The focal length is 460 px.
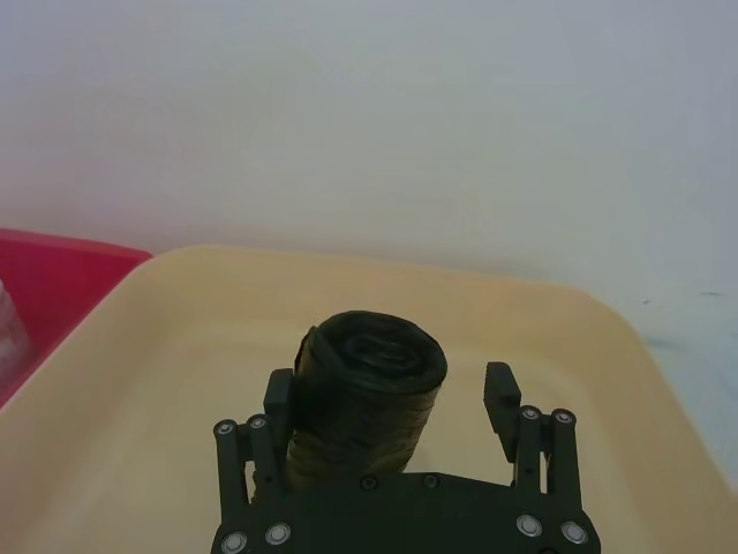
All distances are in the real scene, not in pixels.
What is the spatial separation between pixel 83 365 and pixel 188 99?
0.607 ft

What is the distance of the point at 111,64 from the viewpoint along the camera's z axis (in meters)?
0.299

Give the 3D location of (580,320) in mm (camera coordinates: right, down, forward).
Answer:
(153, 31, 323)

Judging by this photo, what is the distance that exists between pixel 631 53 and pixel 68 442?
1.280 feet

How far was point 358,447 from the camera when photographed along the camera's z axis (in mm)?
154

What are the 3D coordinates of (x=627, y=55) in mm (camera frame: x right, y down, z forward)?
(144, -122, 248)

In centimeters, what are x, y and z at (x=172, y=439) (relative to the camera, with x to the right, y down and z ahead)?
(-12.7, 10.6, 29.7)

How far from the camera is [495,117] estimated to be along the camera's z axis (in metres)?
0.282

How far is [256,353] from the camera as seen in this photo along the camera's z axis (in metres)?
0.352

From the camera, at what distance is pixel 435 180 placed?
1.042 feet

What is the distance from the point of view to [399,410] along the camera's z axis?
14.8cm

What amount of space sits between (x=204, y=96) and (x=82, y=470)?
25.0 centimetres

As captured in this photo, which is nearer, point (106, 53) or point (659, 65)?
point (659, 65)

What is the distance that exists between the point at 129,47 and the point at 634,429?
0.408 meters

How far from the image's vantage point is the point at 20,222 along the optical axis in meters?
0.392

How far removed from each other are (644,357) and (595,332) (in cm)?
3.6

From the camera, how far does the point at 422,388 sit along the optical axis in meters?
0.148

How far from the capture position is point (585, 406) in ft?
1.068

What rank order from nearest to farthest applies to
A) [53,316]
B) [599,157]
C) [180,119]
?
[599,157] → [180,119] → [53,316]

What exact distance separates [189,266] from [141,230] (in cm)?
7.9

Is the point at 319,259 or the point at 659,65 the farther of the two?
the point at 319,259

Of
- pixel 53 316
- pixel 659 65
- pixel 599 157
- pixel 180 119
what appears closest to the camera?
pixel 659 65

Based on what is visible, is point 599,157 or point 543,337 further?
point 543,337
